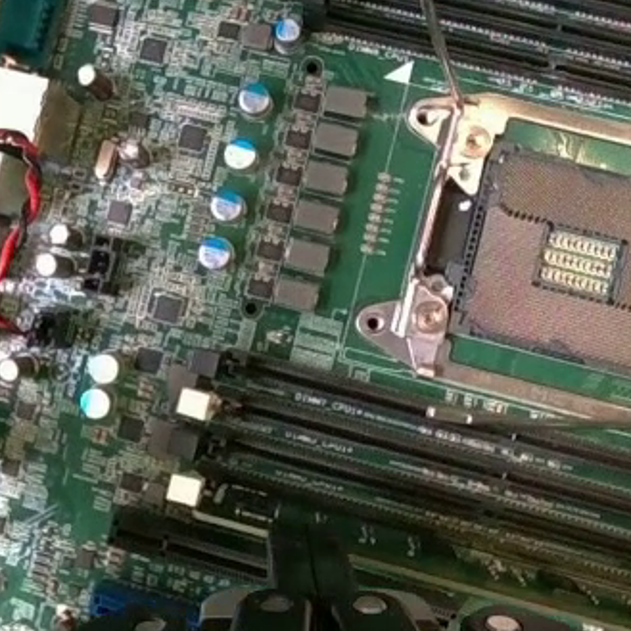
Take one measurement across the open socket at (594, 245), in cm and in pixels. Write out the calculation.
Physical span: about 7.7 cm
Edge pixels: (556, 409), (623, 122)
Span in the image = sqrt((623 - 556)^2 + (409 - 122)^2) = 295 px
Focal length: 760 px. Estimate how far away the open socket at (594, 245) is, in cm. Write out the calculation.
Distance from the camera = focal length * physical span / span in the image = 760 * 7.7 / 295 = 19.8 cm
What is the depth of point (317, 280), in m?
0.20
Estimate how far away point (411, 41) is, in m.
0.20
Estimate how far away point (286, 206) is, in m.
0.20
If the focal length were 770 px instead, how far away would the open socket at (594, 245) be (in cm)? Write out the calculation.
Distance from the camera = focal length * physical span / span in the image = 770 * 7.7 / 295 = 20.1 cm
